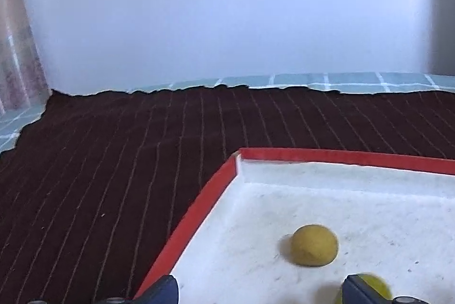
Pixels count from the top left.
From the camera's view, to reach the tan round fruit at column 313, row 243, which way must the dark striped cloth at column 75, row 213 travel horizontally?

right

Is the measured width of the tan round fruit at column 313, row 243 below 5 cm?

yes

